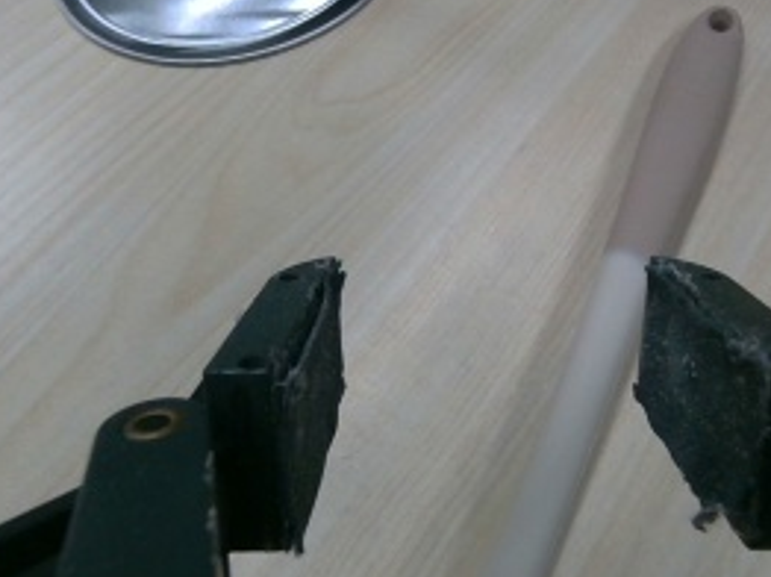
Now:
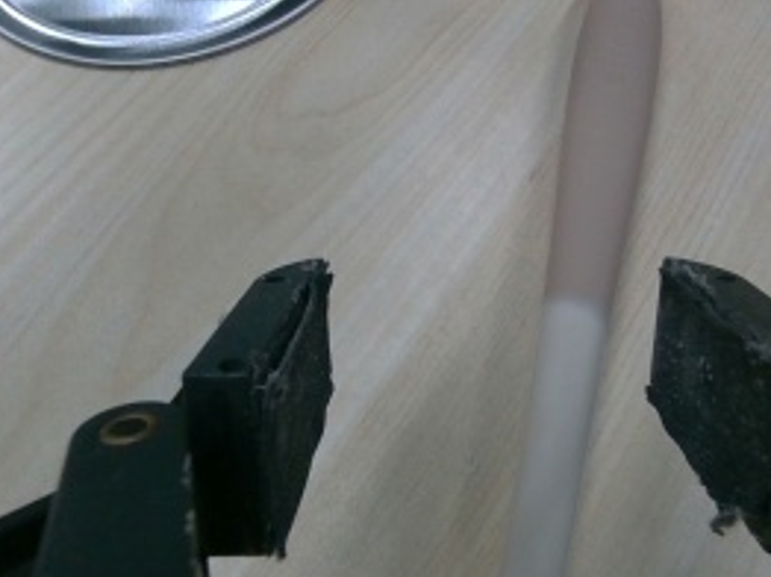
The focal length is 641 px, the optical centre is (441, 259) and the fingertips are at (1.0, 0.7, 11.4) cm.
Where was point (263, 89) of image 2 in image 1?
[302, 82]
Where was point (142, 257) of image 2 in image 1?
[200, 207]
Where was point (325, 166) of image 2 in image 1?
[351, 140]
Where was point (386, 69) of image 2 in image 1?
[403, 67]
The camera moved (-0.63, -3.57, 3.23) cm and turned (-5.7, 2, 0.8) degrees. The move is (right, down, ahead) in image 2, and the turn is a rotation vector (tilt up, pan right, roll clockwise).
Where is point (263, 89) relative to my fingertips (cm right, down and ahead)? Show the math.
Same point in image 1: (302, 82)
Lens distortion: small
Corrected for the turn = (302, 82) rotated by (5.7, -2, -0.8) degrees = (270, 12)
Shift in y = 12 − 89 = -77 px
Pixels from centre = 12 − 259 = -247 px
Depth = (focal length × move down − pixels from centre × move ahead) ÷ shift = (641 × (-3.57) − (-247) × 3.23) ÷ (-77) = (-2288.37 − (-797.81)) ÷ (-77) = -1490.56 ÷ (-77) = 19.4 cm
Right of the camera = (x − centre x) × depth ÷ focal length = (263 − 441) × 19.4 ÷ 641 = -5.4 cm
Down from the camera = (y − centre y) × depth ÷ focal length = (89 − 259) × 19.4 ÷ 641 = -5.1 cm
From the fingertips = (right, down, depth) − fingertips = (-5.4, -5.1, 19.4) − (1.0, 0.7, 11.4) = (-6.4, -5.8, 8.0) cm
Between the fingers? no
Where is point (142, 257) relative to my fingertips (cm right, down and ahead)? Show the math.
Same point in image 1: (200, 207)
Lens distortion: small
Corrected for the turn = (200, 207) rotated by (5.7, -2, -0.8) degrees = (170, 145)
Shift in y = 145 − 257 = -112 px
Pixels from centre = 145 − 259 = -114 px
Depth = (focal length × move down − pixels from centre × move ahead) ÷ shift = (641 × (-3.57) − (-114) × 3.23) ÷ (-112) = (-2288.37 − (-368.22)) ÷ (-112) = -1920.15 ÷ (-112) = 17.1 cm
Right of the camera = (x − centre x) × depth ÷ focal length = (142 − 441) × 17.1 ÷ 641 = -8.0 cm
Down from the camera = (y − centre y) × depth ÷ focal length = (257 − 259) × 17.1 ÷ 641 = -0.1 cm
From the fingertips = (right, down, depth) − fingertips = (-8.0, -0.1, 17.1) − (1.0, 0.7, 11.4) = (-9.0, -0.8, 5.7) cm
Between the fingers? no
